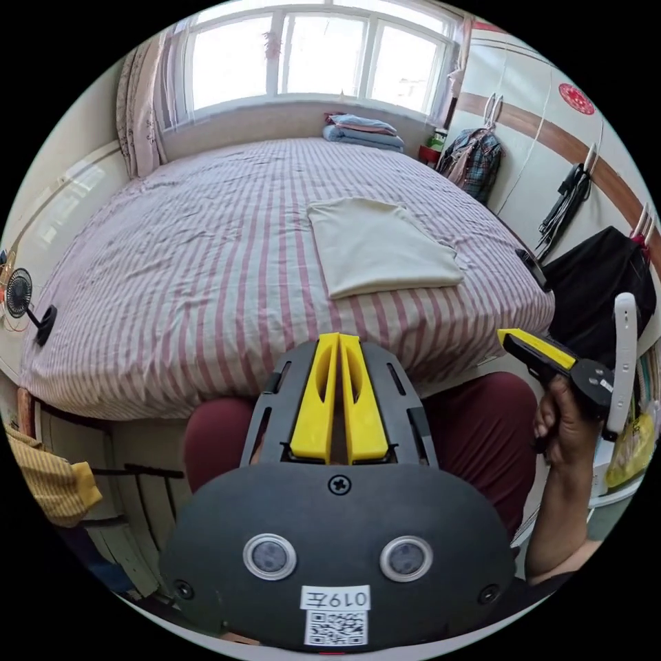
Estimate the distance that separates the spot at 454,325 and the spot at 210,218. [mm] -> 889 millimeters
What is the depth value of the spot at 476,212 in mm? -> 777 millimeters
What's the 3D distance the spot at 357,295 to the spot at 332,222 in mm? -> 284 millimeters
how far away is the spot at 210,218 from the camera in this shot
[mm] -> 579 millimeters
